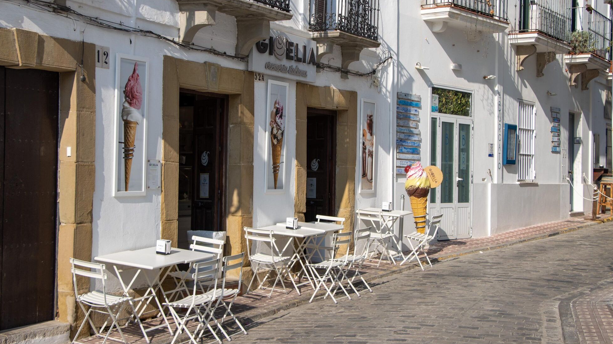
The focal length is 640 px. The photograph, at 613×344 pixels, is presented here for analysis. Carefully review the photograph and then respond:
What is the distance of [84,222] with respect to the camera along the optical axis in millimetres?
6747

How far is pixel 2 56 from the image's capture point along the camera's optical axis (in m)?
5.97

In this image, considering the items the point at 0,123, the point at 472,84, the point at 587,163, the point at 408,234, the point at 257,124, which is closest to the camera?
the point at 0,123

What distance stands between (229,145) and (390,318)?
11.1 ft

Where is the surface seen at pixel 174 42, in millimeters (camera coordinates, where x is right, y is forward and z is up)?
(-1637, 7943, 1611)

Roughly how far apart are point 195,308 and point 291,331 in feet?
3.74

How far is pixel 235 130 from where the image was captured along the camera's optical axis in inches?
359

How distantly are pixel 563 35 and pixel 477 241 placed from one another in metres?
6.81

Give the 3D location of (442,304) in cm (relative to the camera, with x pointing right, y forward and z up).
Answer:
(175, 824, -171)

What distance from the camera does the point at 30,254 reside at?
258 inches

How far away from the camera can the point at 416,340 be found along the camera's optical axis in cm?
657

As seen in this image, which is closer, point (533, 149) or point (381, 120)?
point (381, 120)

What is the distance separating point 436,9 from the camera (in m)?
13.2

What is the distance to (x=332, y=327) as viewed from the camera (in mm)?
7202

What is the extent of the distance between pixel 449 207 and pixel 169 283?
7.90 meters

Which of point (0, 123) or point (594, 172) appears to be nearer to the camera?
point (0, 123)

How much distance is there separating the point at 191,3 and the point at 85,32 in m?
1.59

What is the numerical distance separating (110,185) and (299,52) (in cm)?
424

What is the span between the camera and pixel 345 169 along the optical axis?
11358 mm

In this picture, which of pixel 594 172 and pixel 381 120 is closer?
pixel 381 120

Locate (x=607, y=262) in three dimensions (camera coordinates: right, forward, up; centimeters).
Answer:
(556, 1185, -168)

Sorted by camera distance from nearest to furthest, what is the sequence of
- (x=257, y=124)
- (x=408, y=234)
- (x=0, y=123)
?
(x=0, y=123)
(x=257, y=124)
(x=408, y=234)

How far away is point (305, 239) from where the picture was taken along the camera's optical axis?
943cm
